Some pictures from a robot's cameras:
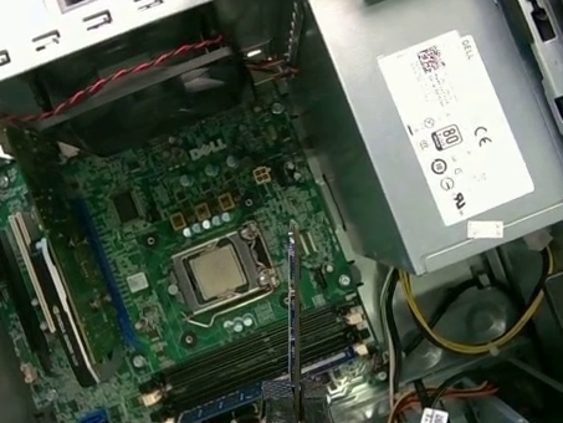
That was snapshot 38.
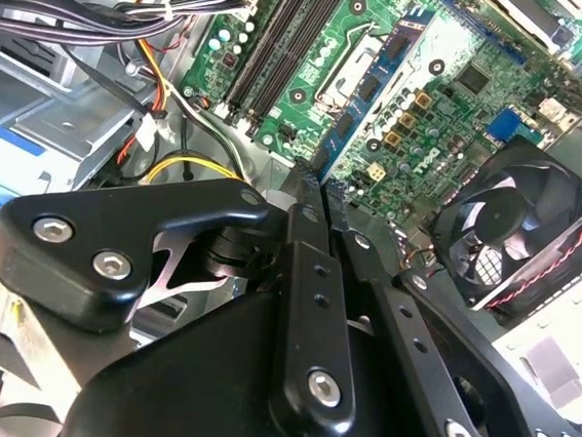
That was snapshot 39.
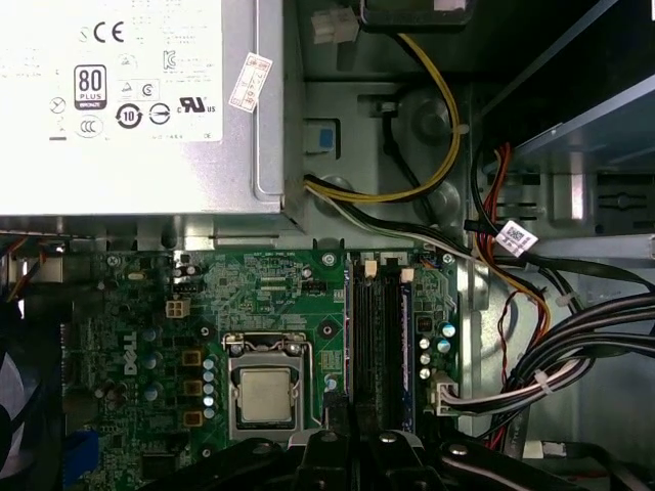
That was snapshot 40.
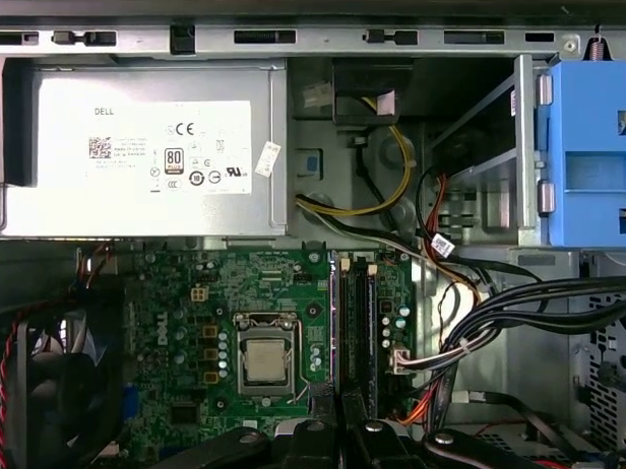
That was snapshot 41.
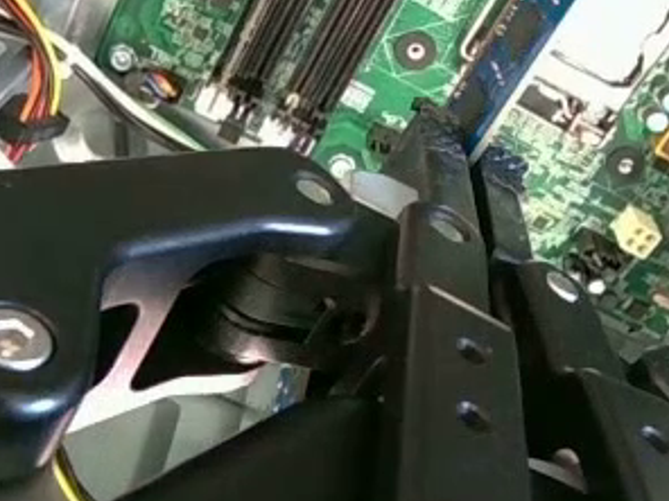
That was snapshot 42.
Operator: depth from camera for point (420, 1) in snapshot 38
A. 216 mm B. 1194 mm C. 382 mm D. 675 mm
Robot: A
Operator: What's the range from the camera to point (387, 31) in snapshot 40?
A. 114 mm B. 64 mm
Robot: A
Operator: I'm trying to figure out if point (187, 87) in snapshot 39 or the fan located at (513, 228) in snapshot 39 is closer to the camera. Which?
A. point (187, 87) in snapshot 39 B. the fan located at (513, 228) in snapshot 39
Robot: B
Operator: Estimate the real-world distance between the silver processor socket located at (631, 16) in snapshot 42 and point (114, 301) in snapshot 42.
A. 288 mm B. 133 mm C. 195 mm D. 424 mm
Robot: C
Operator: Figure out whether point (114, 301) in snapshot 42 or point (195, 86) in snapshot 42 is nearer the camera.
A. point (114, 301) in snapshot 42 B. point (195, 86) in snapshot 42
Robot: A
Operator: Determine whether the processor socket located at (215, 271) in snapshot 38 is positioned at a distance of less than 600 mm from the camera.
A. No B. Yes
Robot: B
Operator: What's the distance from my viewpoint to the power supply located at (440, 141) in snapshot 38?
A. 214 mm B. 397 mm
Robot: A
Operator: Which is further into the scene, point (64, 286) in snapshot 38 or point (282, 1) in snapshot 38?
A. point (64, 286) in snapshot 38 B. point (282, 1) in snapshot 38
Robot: A
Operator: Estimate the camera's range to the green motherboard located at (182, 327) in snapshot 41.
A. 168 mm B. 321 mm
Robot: B
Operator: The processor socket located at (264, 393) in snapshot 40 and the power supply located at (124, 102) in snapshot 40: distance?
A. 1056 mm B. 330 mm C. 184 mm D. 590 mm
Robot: C
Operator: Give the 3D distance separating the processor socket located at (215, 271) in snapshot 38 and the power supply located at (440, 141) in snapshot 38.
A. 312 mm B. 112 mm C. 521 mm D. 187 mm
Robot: D
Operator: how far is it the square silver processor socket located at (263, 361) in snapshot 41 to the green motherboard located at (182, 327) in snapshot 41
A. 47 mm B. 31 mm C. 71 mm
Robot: C
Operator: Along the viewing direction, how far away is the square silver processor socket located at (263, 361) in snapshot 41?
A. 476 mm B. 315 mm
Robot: B
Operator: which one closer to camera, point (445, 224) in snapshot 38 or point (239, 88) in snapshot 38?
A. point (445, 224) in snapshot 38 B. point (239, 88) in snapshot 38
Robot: A
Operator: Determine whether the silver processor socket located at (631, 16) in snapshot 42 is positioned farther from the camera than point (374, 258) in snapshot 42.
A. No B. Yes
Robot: B
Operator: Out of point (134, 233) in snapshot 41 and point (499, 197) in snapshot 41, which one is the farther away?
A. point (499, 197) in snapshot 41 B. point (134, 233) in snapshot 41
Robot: A
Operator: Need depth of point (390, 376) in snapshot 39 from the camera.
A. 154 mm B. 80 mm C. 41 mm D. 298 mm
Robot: B
